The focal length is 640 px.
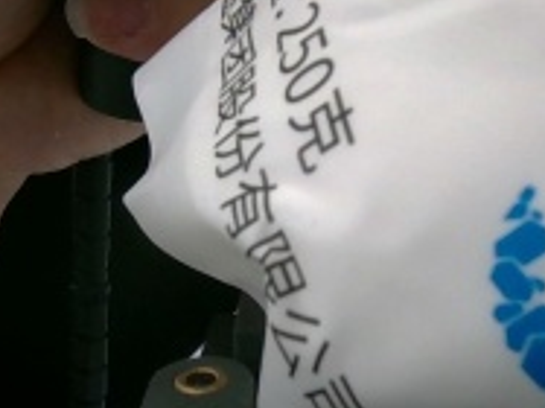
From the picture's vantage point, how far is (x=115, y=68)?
167 mm

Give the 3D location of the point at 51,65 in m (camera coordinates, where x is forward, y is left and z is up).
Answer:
(0.173, 0.057, 0.036)

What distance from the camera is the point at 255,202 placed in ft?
0.221

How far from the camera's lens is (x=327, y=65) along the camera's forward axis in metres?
0.065

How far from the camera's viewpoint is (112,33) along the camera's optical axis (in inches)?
6.08

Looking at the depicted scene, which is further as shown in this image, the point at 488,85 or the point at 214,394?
the point at 214,394

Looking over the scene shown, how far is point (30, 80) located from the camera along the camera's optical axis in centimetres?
17.2

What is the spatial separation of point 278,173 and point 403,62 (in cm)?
1.7

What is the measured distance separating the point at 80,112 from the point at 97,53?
22mm

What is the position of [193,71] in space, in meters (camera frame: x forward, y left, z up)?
(0.081, 0.010, 0.016)

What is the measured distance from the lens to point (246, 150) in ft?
0.229

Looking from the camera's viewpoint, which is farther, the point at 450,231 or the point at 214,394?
the point at 214,394

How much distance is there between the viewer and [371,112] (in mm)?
61

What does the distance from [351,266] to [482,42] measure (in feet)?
0.077

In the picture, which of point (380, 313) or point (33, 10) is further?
point (33, 10)

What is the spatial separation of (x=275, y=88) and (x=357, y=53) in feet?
0.034

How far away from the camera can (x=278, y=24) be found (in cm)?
7.2

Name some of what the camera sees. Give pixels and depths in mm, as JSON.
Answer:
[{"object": "bag", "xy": [520, 190], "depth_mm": 52}]
